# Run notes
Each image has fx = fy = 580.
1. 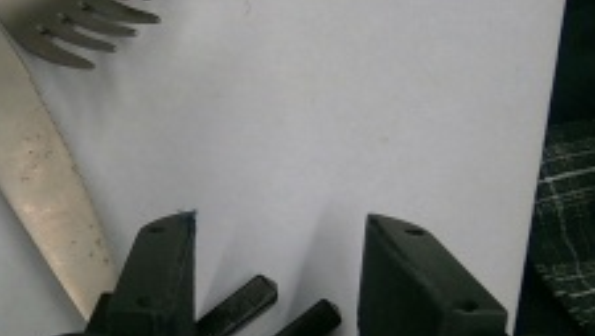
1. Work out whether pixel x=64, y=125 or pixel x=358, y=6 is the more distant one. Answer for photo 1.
The farther one is pixel x=358, y=6.
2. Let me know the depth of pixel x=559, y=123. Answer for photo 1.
24.4 centimetres from the camera.
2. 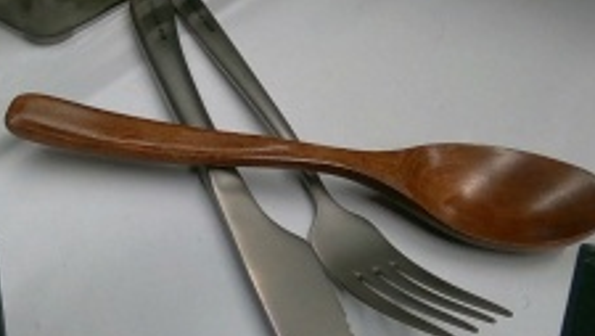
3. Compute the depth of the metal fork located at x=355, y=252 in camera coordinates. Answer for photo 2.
16.7 centimetres, roughly.
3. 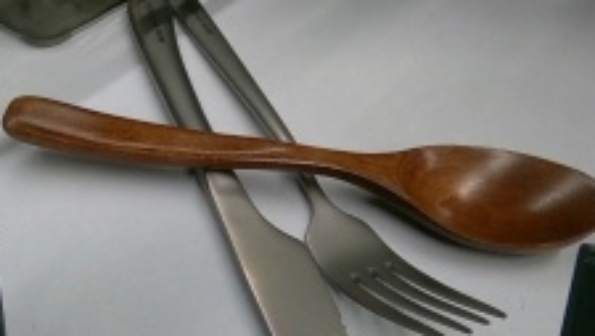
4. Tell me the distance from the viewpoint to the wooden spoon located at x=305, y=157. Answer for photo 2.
About 17.5 centimetres.
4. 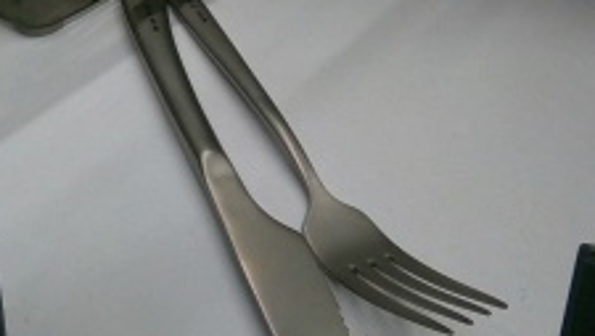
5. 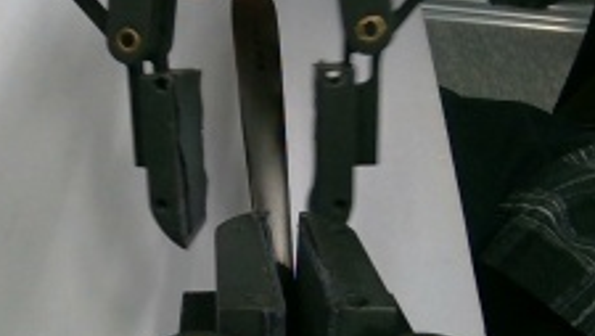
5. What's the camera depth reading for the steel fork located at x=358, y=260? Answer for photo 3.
Close to 16.5 centimetres.
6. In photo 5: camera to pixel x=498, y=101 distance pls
That's 34.6 centimetres.
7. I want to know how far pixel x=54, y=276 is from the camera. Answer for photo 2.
It's roughly 14.6 centimetres from the lens.
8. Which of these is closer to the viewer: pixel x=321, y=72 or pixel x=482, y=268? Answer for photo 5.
That's pixel x=321, y=72.
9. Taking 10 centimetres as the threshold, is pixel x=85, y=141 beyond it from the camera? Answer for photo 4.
Yes
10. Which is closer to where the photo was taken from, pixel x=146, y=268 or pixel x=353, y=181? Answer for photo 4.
It looks like pixel x=146, y=268 is nearer.
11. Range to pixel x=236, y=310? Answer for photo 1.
About 11.4 centimetres from the camera.
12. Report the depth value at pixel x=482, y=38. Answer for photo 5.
I'd estimate 124.1 centimetres.
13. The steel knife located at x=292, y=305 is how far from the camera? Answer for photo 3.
It's roughly 15.0 centimetres from the lens.
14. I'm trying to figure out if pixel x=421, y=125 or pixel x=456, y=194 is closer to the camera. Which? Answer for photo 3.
Going with pixel x=456, y=194.
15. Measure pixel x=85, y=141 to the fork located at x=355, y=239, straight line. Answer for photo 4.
9.1 centimetres
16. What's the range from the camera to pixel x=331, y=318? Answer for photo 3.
Roughly 15.0 centimetres.
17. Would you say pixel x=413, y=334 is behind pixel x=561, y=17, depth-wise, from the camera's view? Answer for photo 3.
No
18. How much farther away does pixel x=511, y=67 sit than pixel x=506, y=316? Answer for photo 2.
Pixel x=511, y=67 is farther by 9.8 centimetres.
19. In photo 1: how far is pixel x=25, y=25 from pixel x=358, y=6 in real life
It's about 8.3 centimetres.
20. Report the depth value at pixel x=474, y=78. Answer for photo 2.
25.3 centimetres, roughly.
